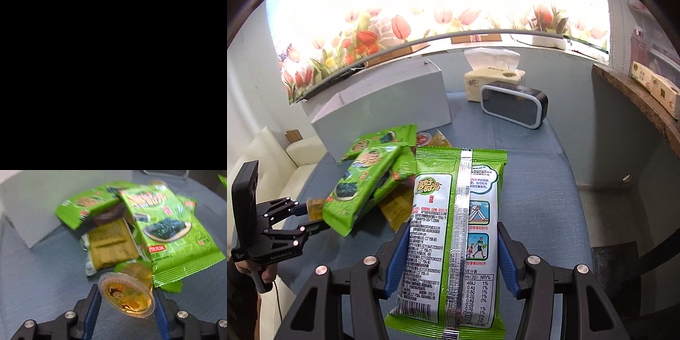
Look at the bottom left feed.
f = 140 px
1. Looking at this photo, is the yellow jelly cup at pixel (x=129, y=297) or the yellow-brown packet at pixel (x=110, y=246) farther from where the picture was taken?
Farther: the yellow-brown packet
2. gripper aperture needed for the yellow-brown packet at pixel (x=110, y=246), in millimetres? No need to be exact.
I'd put it at 62 millimetres.
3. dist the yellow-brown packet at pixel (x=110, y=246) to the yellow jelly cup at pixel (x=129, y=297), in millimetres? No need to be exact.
Estimated: 91 millimetres.
